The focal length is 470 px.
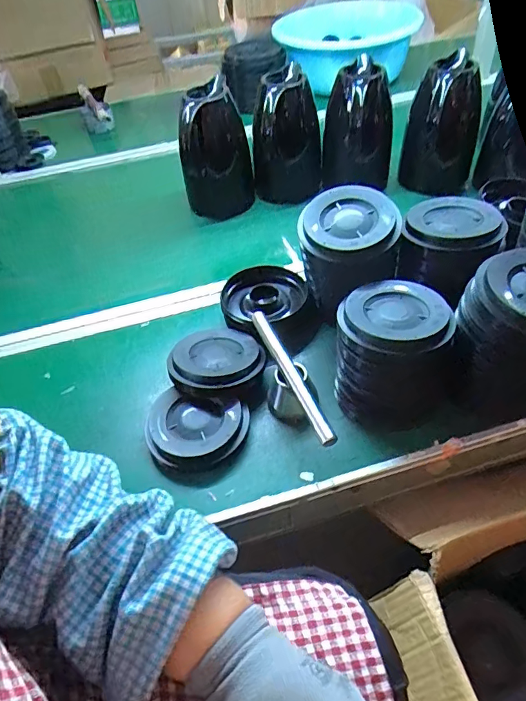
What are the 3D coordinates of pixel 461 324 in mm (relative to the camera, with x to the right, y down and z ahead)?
(215, -28, 509)

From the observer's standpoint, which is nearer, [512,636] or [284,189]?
[512,636]

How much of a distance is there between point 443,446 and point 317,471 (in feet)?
0.48

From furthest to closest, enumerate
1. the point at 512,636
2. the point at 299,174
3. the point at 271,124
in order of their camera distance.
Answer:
1. the point at 299,174
2. the point at 271,124
3. the point at 512,636

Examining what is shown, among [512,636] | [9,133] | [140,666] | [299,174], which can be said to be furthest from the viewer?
[9,133]

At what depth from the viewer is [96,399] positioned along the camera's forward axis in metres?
0.62

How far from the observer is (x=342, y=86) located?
816 millimetres

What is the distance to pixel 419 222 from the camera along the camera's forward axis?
0.60 meters

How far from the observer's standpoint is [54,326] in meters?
0.70

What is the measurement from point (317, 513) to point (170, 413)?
0.24m

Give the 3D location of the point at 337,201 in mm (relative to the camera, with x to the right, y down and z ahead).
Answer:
(94, -189, 596)

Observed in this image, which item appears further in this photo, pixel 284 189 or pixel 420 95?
pixel 284 189

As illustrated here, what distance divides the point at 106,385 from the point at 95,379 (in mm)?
21

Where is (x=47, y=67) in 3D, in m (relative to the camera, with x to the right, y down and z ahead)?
(-0.758, -0.994, 1.657)

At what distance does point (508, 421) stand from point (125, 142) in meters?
1.06

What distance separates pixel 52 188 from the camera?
0.98 meters

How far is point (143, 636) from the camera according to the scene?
26.7 centimetres

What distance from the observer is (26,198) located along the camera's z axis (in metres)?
0.97

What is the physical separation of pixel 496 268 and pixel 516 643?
1.342 ft

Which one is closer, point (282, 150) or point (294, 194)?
point (282, 150)

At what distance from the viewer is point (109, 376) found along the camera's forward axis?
0.64 metres

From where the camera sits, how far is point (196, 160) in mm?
851

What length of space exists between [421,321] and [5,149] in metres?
1.09
